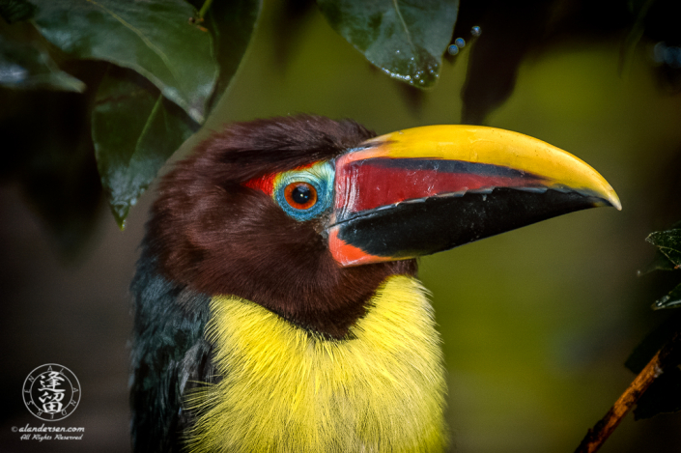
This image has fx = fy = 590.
(1) Hey, how wide's the green leaf located at (132, 137)?
A. 2.5 cm B. 5.1 cm
Solution: A
